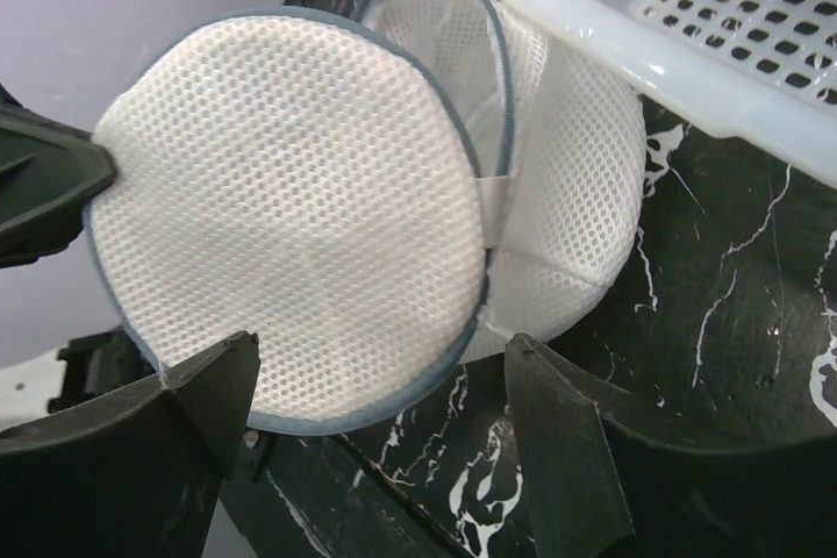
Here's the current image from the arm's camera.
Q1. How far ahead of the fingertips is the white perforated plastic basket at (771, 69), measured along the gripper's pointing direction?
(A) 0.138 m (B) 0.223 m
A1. A

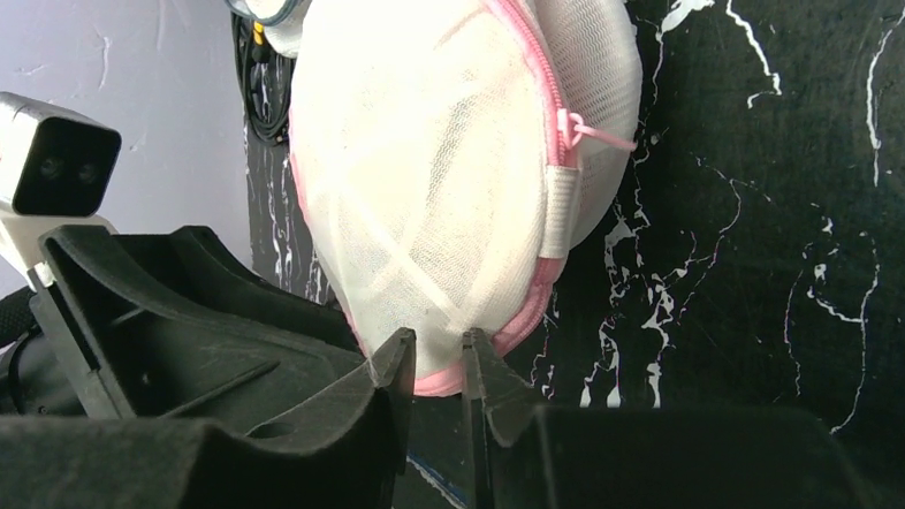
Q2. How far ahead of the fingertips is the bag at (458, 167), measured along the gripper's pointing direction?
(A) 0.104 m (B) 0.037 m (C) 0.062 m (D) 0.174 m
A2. B

